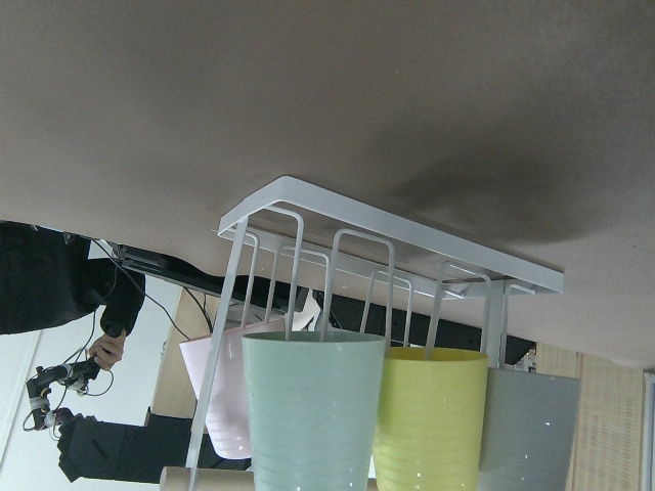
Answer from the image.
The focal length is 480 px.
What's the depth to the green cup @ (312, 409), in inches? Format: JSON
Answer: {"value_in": 8.7}
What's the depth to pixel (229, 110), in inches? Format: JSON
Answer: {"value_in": 7.7}
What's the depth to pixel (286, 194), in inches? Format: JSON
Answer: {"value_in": 9.9}
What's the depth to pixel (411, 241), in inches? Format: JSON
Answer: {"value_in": 11.3}
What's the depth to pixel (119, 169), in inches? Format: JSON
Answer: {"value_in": 11.7}
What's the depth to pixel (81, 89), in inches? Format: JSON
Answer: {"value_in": 7.9}
